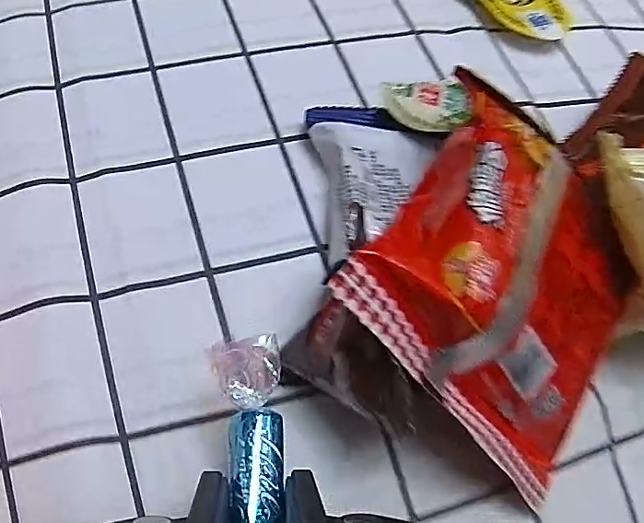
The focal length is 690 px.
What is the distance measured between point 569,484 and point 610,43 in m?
0.220

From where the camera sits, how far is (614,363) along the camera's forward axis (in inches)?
8.76

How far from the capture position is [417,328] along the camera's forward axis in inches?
6.52

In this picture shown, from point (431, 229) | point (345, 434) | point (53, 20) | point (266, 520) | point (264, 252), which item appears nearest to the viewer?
point (266, 520)

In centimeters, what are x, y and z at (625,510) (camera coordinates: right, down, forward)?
(10.0, 7.8, 19.8)

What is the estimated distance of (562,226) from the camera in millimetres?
192

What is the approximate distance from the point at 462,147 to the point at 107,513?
14.2 centimetres

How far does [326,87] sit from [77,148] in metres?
0.097

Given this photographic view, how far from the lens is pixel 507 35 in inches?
11.68

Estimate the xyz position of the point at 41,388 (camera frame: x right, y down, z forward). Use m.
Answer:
(-0.082, 0.036, 0.188)

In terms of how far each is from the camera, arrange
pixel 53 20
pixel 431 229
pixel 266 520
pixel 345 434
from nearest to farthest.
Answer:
pixel 266 520
pixel 431 229
pixel 345 434
pixel 53 20

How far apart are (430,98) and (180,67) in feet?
0.315

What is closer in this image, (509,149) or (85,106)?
(509,149)

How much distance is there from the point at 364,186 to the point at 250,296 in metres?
0.050

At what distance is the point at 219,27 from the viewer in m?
0.270

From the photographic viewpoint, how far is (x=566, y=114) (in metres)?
0.278

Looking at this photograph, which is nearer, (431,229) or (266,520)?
(266,520)

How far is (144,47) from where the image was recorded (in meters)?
0.259

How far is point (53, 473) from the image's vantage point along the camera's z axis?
6.97 inches

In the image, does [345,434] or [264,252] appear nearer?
[345,434]

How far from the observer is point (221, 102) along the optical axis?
25.0 cm

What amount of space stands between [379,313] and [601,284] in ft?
0.270

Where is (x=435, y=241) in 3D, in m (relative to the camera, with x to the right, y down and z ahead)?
(0.028, -0.005, 0.171)
